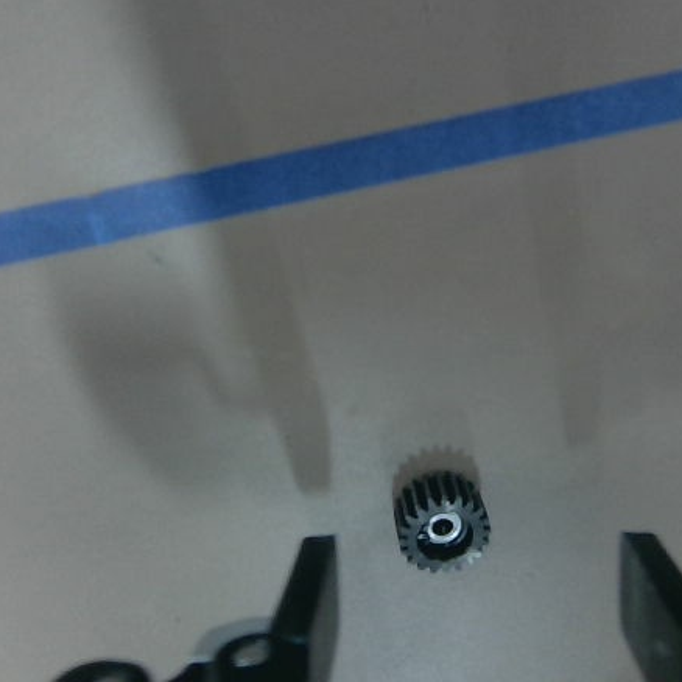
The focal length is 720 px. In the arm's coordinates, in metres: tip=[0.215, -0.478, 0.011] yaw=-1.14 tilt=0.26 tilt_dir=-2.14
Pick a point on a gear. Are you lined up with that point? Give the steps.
Gear: at (442, 522)
Spot straight below the gripper: (469, 544)
Gap right in the image ≈ -0.006 m
Gap up in the image ≈ 0.003 m
Image right, in the arm's axes = (cos(yaw), sin(yaw)) = (cos(-1.14), sin(-1.14)) = (0.418, -0.909)
Image up, in the arm's axes = (-sin(yaw), cos(yaw)) = (0.909, 0.418)
Move = gap right × image right + gap up × image up = -0.006 × (0.418, -0.909) + 0.003 × (0.909, 0.418) = (0.000, 0.007) m
Goal = tip + move = (0.215, -0.478) + (0.000, 0.007) = (0.215, -0.471) m
Distance to move = √(0.000² + 0.007²) = 0.007 m
Lined up (within 0.02 m)? 0.007 < 0.02, so yes
